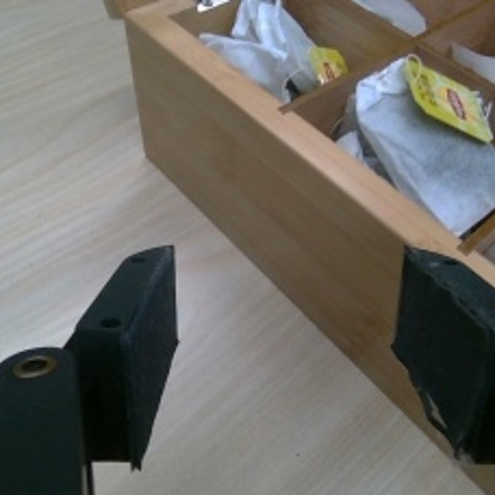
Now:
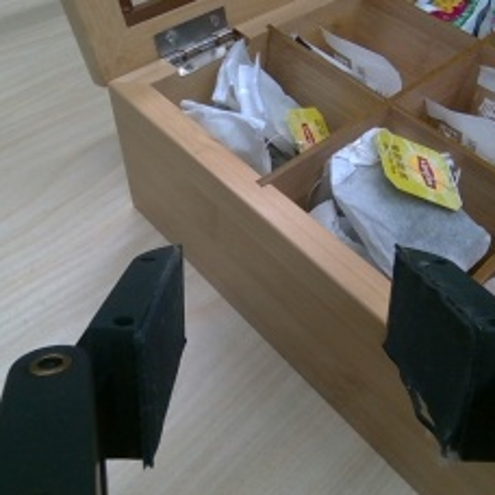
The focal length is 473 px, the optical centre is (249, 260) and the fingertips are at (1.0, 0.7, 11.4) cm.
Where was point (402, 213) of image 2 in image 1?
[431, 143]
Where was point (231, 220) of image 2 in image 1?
[249, 153]
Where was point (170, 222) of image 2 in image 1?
[183, 167]
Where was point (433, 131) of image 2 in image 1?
[461, 69]
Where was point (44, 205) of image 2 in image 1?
[55, 152]
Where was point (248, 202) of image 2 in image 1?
[269, 129]
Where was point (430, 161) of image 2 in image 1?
[459, 94]
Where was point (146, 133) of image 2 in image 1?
[163, 65]
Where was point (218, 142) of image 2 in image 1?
[238, 71]
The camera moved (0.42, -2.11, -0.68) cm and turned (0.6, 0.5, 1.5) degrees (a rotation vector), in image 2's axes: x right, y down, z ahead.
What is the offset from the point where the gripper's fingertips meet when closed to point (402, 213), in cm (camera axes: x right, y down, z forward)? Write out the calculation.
In image 1: (431, 143)
Lens distortion: small
Corrected for the turn = (431, 143) rotated by (-0.6, -0.5, -1.5) degrees = (423, 144)
Disparity in y = 144 - 213 = -69 px
Pixels from centre = 144 - 260 = -116 px
Depth = (focal length · move down - pixels from centre · move ahead) / disparity = (473 · (-2.11) - (-116) · (-0.68)) / (-69) = (-998.03 - 78.88) / (-69) = -1076.91 / (-69) = 15.6 cm
Right of the camera = (x - centre x) · depth / focal length = (402 - 249) · 15.6 / 473 = 5.0 cm
Down from the camera = (y - centre y) · depth / focal length = (213 - 260) · 15.6 / 473 = -1.6 cm
Offset = (right, down, depth) - fingertips = (5.0, -1.6, 15.6) - (1.0, 0.7, 11.4) = (4.0, -2.3, 4.2) cm
If I closed now, would that point be between the fingertips? no
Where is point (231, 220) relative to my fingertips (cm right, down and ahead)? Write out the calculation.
In image 1: (249, 153)
Lens distortion: small
Corrected for the turn = (249, 153) rotated by (-0.6, -0.5, -1.5) degrees = (242, 158)
Disparity in y = 158 - 220 = -62 px
Pixels from centre = 158 - 260 = -102 px
Depth = (focal length · move down - pixels from centre · move ahead) / disparity = (473 · (-2.11) - (-102) · (-0.68)) / (-62) = (-998.03 - 69.36) / (-62) = -1067.39 / (-62) = 17.2 cm
Right of the camera = (x - centre x) · depth / focal length = (231 - 249) · 17.2 / 473 = -0.7 cm
Down from the camera = (y - centre y) · depth / focal length = (220 - 260) · 17.2 / 473 = -1.5 cm
Offset = (right, down, depth) - fingertips = (-0.7, -1.5, 17.2) - (1.0, 0.7, 11.4) = (-1.7, -2.2, 5.8) cm
If I closed now, would that point be between the fingertips? no
